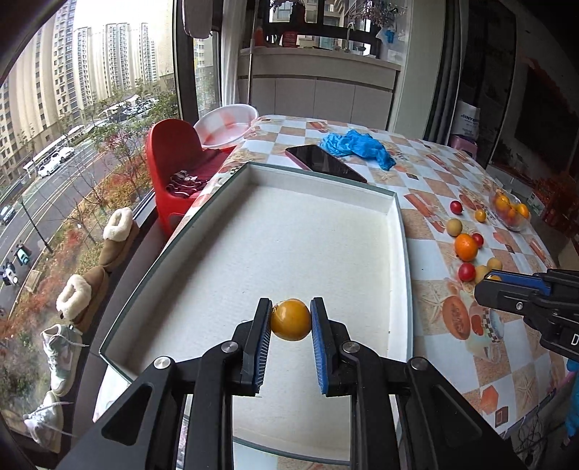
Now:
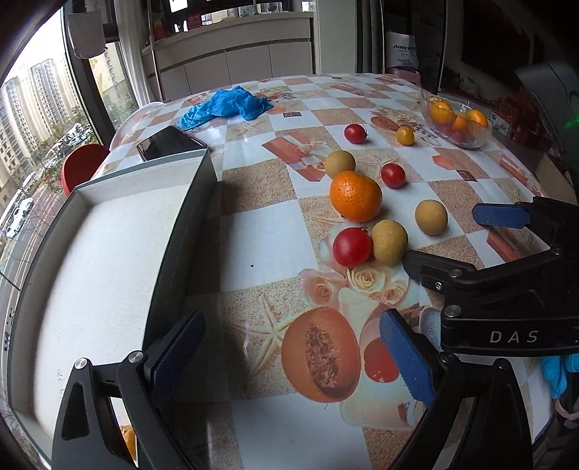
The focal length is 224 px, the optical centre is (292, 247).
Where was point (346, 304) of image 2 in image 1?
[463, 297]
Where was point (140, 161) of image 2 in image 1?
[297, 166]
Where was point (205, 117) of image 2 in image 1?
[347, 151]
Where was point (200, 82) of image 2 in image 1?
[285, 100]
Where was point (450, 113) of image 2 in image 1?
[508, 205]
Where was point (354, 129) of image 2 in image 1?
[456, 204]
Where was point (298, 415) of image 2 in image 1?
[451, 344]
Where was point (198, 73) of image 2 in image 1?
[286, 91]
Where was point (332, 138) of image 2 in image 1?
[441, 205]
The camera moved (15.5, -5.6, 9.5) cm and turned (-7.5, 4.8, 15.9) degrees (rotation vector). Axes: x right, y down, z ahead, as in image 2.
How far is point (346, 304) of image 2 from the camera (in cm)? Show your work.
Match in image 1: (463, 297)
Lens distortion: too large to triangulate
Estimated depth ≈ 12.3 cm
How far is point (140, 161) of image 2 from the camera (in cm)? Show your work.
Match in image 1: (297, 166)
Lens distortion: too large to triangulate
Estimated depth ≈ 25.4 cm
